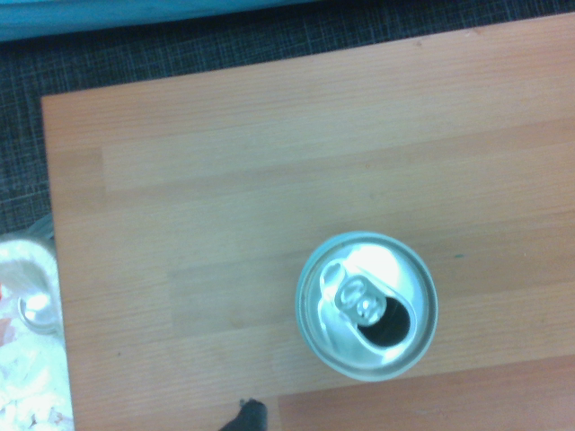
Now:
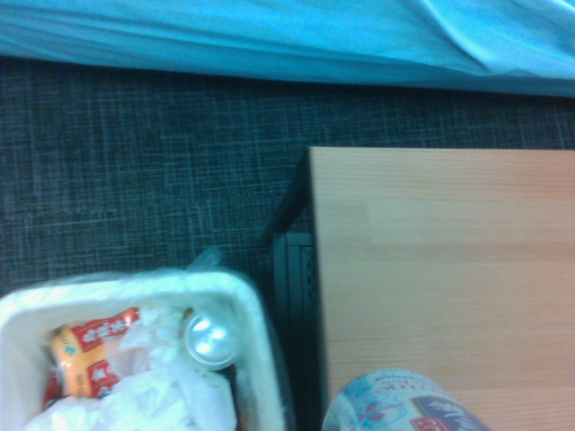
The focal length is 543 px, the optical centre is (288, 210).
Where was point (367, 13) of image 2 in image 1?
out of view
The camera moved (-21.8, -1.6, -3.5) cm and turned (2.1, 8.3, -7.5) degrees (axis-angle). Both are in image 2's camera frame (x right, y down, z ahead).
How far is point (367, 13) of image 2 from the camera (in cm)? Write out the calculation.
In image 1: out of view, so can't triangulate
Depth ≈ 46.8 cm
